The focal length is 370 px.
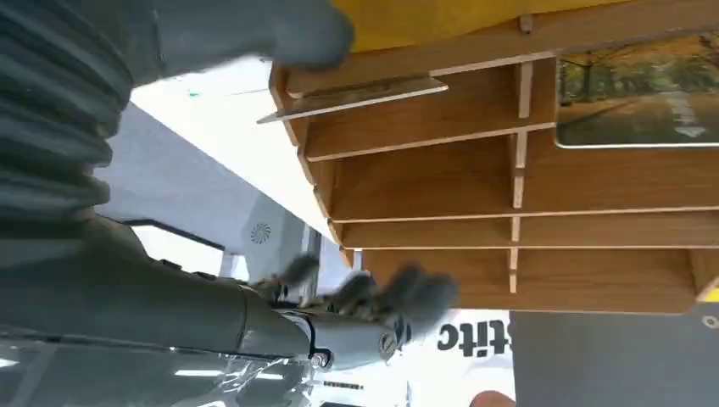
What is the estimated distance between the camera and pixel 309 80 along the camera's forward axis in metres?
0.16

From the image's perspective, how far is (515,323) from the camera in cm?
36.6

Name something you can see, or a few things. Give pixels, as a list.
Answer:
- thin card (352, 98)
- open box (508, 181)
- tree-picture card (639, 89)

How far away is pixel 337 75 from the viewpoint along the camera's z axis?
15.3 centimetres

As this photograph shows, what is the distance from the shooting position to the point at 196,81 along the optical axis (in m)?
0.22

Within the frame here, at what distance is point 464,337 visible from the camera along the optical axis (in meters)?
0.99

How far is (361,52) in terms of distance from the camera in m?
0.15
